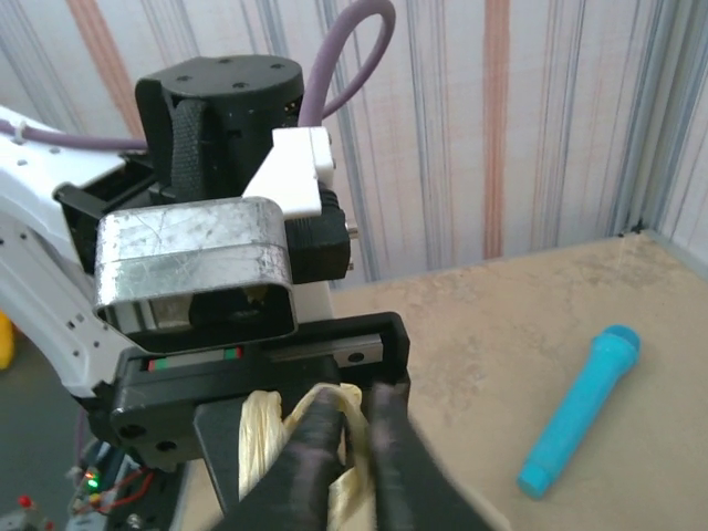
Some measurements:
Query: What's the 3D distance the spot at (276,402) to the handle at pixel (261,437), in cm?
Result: about 1 centimetre
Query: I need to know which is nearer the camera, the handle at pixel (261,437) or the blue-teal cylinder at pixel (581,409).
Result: the handle
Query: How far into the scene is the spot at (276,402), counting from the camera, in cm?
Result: about 12 centimetres
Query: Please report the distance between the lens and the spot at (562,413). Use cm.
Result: about 45 centimetres
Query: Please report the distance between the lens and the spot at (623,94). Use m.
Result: about 0.66 metres
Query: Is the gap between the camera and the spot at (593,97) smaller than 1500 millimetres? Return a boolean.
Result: true
